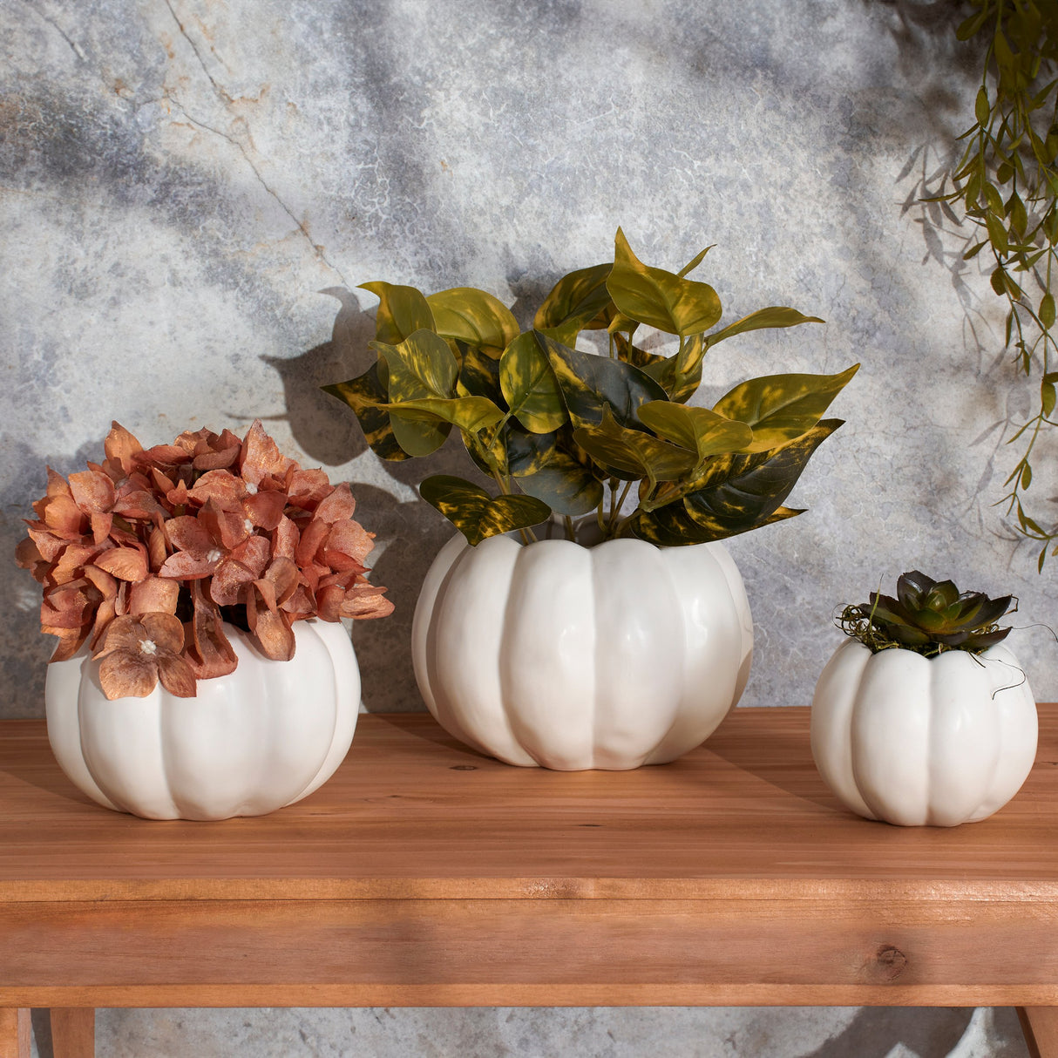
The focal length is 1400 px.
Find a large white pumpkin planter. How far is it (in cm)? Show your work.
Position in the image: (579, 648)
Opposite edges: (415, 648), (751, 648)
Apparent size = 751 − 415 = 336 px
Physical size ≈ 18.5 cm
Depth = focal length × physical size / apparent size = 1400 × 18.5 / 336 = 77.1 cm
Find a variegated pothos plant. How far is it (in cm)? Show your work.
Position in the image: (591, 406)
Opposite edges: (328, 385), (827, 436)
Apparent size = √((827 − 328)² + (436 − 385)²) = 502 px
Physical size ≈ 27.5 cm
Depth = focal length × physical size / apparent size = 1400 × 27.5 / 502 = 76.7 cm
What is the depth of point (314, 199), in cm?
89.1
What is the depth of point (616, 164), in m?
0.899
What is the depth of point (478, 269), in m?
0.904
